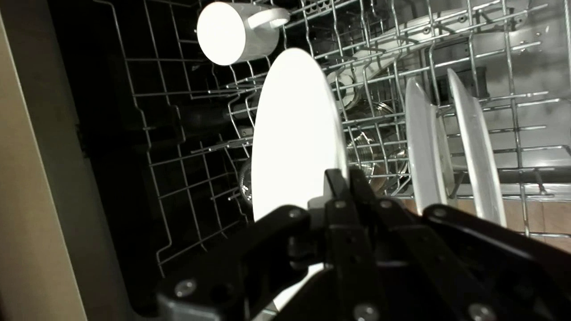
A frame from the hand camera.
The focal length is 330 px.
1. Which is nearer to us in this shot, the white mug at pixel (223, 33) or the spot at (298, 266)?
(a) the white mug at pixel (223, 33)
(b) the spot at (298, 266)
(b)
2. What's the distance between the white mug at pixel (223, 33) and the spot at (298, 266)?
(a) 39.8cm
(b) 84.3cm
(a)
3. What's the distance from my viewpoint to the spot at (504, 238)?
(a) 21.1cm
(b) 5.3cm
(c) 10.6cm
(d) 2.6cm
(c)
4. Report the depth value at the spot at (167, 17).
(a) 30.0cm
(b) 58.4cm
(b)
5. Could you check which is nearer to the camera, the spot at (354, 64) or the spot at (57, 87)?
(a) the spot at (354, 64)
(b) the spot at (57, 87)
(b)
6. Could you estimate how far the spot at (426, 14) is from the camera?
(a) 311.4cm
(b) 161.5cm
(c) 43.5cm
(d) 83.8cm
(c)
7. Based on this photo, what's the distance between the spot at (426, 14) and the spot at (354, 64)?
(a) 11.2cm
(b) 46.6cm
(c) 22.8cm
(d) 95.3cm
(a)
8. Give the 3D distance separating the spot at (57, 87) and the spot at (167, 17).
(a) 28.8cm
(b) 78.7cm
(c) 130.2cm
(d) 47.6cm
(a)
